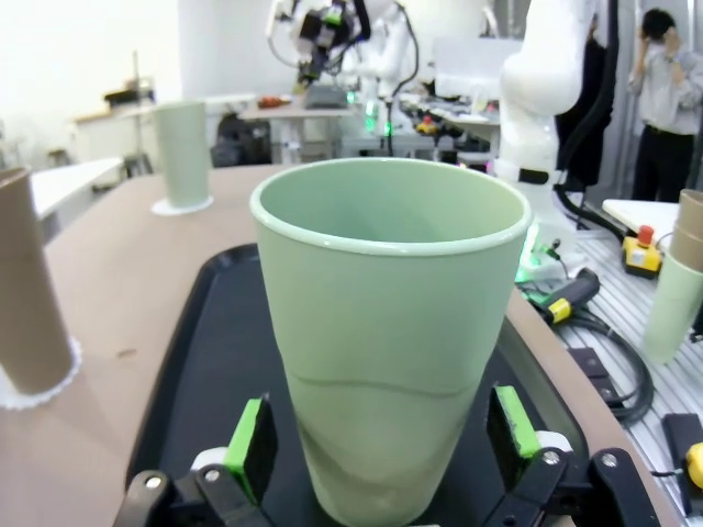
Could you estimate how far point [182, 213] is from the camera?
~55.5 cm
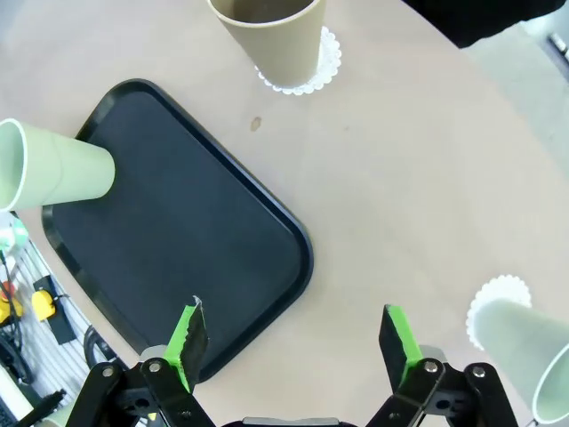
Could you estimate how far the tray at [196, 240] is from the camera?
~35.4 cm
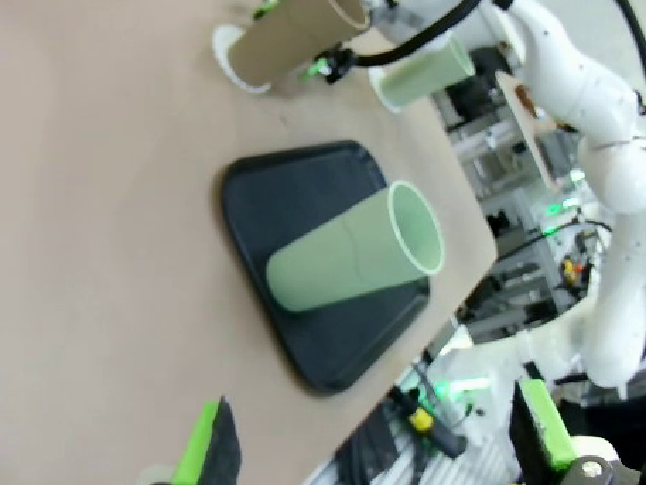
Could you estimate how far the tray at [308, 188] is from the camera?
~62.0 cm
